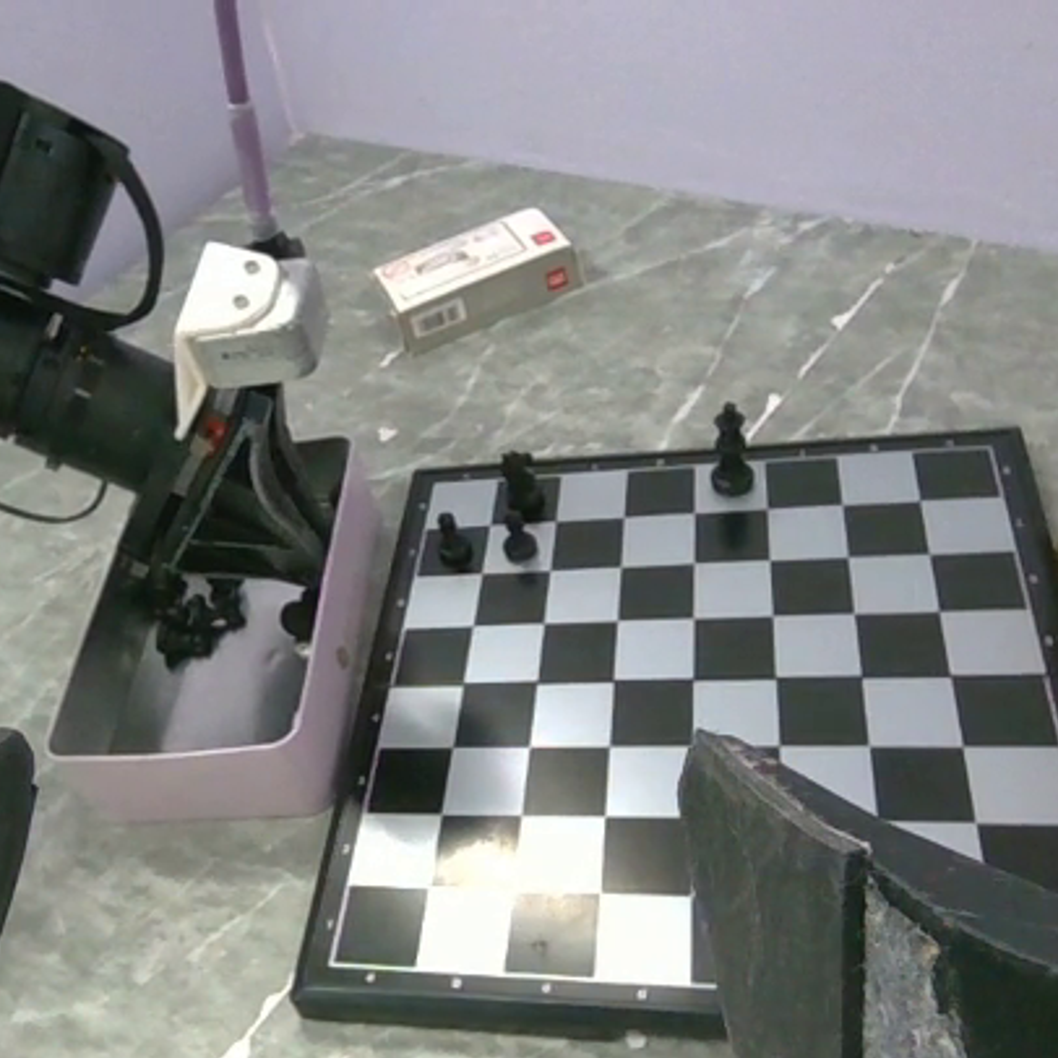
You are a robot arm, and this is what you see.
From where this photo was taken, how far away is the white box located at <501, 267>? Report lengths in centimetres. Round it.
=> 66 cm
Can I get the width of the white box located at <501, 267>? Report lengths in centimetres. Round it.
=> 6 cm
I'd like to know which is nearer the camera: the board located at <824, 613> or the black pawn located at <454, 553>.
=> the board
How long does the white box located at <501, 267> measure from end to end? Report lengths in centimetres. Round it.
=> 11 cm
